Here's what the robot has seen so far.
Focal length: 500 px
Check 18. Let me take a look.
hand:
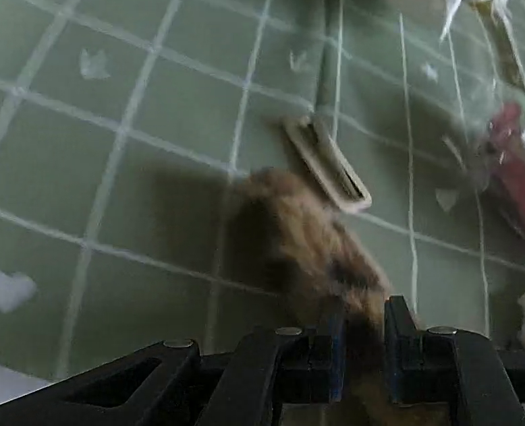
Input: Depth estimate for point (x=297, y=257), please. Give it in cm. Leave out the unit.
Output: 17.5
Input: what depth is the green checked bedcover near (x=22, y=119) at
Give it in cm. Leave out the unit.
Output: 17.4
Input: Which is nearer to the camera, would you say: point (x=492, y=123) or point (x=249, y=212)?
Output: point (x=249, y=212)
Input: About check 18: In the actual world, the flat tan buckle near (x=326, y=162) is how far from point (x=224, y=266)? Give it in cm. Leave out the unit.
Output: 7.2
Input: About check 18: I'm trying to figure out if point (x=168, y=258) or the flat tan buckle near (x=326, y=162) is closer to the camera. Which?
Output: point (x=168, y=258)
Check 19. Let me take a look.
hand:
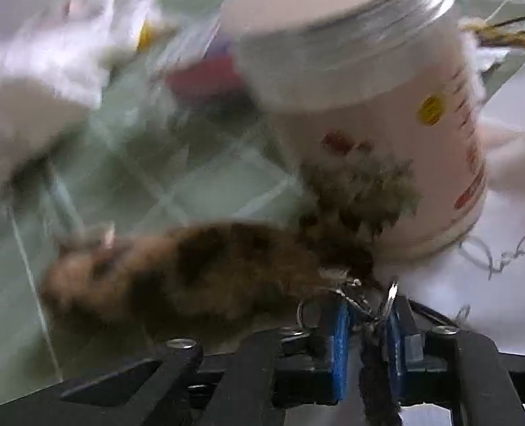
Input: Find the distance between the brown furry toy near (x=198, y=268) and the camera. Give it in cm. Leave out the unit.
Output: 18.1
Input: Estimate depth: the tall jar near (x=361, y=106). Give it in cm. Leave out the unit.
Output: 13.6
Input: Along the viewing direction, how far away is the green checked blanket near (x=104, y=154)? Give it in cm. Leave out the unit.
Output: 34.1
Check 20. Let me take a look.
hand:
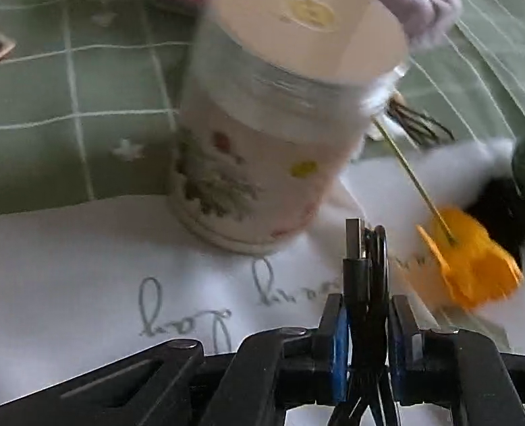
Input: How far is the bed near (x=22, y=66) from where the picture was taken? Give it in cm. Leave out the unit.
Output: 23.9
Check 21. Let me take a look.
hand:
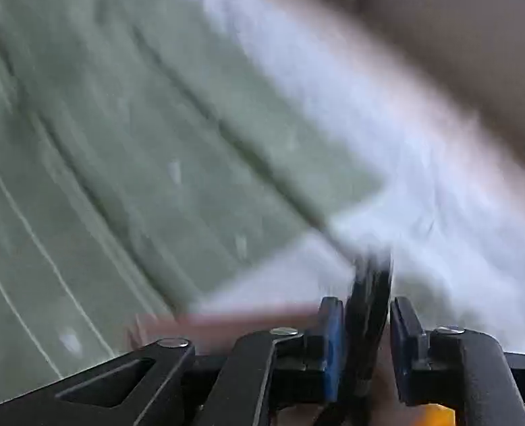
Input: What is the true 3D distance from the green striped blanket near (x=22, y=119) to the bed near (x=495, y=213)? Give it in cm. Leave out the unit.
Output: 63.8
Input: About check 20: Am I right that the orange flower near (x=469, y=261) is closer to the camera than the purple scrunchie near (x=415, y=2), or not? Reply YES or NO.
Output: YES.
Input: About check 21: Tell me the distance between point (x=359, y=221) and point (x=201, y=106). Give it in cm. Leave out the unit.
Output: 22.2
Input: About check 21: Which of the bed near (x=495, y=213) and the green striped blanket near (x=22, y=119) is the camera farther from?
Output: bed
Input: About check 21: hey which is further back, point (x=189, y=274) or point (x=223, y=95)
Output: point (x=223, y=95)
